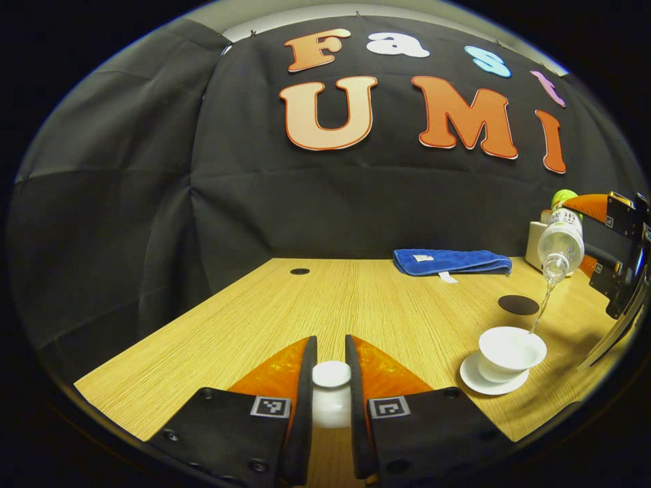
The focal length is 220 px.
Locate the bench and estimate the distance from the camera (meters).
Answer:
(314, 305), 0.410 meters

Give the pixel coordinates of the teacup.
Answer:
(510, 350)

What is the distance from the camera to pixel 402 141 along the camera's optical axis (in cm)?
56.8

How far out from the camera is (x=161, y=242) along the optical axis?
0.50m

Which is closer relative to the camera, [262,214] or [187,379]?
[187,379]

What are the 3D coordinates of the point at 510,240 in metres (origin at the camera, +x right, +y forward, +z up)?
(0.660, 0.566, 0.020)

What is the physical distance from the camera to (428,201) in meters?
0.61

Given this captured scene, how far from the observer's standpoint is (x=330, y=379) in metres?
0.09

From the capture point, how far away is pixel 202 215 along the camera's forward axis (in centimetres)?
64.4

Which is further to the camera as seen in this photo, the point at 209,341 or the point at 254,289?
the point at 254,289

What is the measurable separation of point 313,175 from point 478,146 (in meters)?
0.56

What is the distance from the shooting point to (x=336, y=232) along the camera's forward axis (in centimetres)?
70.1

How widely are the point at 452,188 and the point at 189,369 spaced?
2.561 ft

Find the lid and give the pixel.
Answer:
[331, 396]

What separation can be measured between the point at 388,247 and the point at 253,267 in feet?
1.56

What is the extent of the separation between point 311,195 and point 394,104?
17.43 inches

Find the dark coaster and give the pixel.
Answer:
(519, 305)

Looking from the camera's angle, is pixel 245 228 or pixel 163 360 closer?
pixel 163 360

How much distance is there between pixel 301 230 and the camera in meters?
0.71

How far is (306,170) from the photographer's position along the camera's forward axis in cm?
64.2

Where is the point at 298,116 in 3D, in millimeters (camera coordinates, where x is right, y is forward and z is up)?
(-88, 587, 471)
